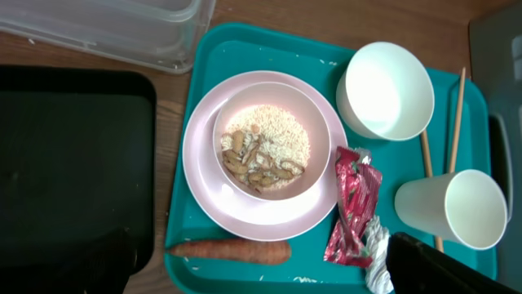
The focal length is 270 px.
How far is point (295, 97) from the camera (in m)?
0.29
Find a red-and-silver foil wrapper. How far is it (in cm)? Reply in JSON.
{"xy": [360, 179], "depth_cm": 28.0}
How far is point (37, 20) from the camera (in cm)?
24.4
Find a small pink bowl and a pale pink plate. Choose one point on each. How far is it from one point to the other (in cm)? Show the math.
Small pink bowl: at (276, 94), depth ≈ 29.8 cm
Pale pink plate: at (259, 220), depth ≈ 28.8 cm
Offset across the image ≈ 14.0 cm
Depth offset = 29.8 − 28.8 = 1.0 cm
Total distance = √(offset across the image² + depth offset²) = √(14.0² + 1.0²) = 14.0 cm
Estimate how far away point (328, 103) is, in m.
0.31
